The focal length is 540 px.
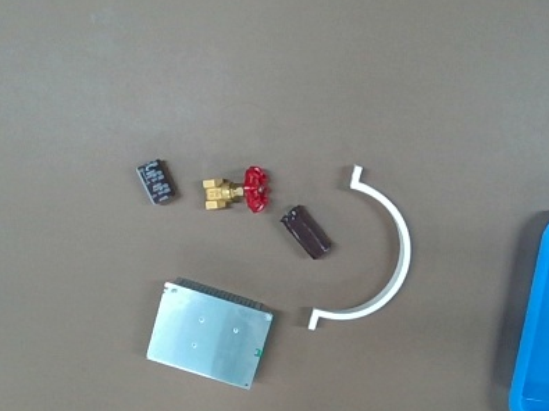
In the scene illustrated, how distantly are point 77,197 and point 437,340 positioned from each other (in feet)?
1.54

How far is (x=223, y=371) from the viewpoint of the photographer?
2.032 ft

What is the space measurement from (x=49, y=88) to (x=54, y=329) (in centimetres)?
29.5

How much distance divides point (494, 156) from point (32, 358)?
2.024 feet

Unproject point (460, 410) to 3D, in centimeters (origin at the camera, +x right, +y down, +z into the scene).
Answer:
(23.2, 25.5, 65.0)

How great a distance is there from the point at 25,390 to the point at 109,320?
0.15 metres

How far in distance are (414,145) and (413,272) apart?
150 millimetres

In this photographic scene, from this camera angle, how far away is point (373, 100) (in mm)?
628

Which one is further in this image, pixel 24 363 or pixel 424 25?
pixel 24 363

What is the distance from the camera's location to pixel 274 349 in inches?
25.76

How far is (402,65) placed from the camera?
2.045ft

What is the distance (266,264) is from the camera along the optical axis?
647 mm

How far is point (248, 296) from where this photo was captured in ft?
2.14

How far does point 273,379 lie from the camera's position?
0.66 metres

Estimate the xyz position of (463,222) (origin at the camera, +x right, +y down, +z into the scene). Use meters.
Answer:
(0.221, 0.021, 0.633)

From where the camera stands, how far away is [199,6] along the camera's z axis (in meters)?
0.63

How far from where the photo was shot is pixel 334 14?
62.2 cm

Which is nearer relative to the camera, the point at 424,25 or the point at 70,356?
the point at 424,25

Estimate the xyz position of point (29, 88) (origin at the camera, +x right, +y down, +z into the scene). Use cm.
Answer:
(-28.8, -13.7, 64.3)

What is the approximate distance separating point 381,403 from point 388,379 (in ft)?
0.11
